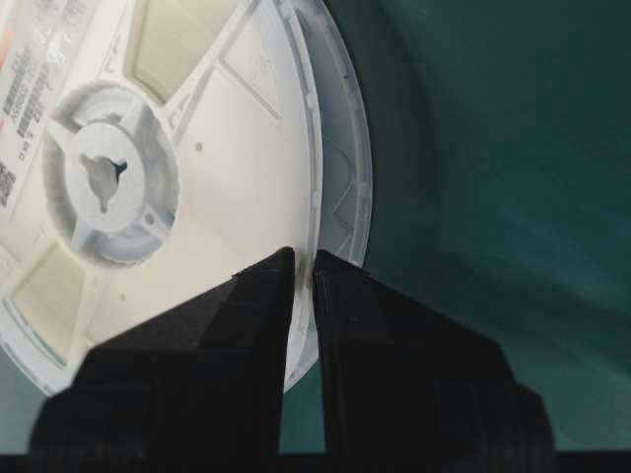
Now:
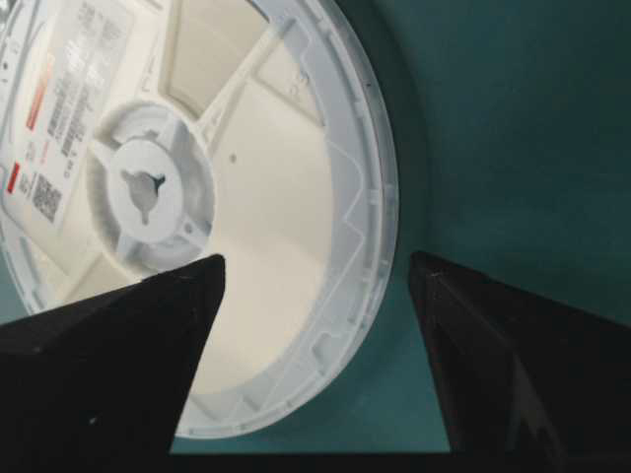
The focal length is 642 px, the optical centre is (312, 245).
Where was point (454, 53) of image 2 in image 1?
[559, 135]
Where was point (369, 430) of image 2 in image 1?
out of view
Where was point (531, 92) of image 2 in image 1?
out of view
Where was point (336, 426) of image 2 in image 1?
out of view
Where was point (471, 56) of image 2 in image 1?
[581, 141]
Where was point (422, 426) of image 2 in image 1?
out of view
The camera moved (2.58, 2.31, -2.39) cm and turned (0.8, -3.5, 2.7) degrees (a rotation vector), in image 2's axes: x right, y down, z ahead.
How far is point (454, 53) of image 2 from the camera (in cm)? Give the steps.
In image 1: (559, 135)
Lens distortion: small
With the camera's turn undone = (559, 135) rotated by (-0.8, 3.5, -2.7) degrees = (599, 129)
Parallax in x = 599 − 454 = 145 px
Pixels from centre = 599 − 312 = 287 px
Depth = (focal length × move right − pixels from centre × move ahead) / parallax = (642 × 2.58 − 287 × (-2.39)) / 145 = (1656.36 − (-685.93)) / 145 = 2342.29 / 145 = 16.2 cm
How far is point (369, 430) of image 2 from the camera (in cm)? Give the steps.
In image 1: out of view, so can't triangulate
Estimated depth ≈ 19.5 cm
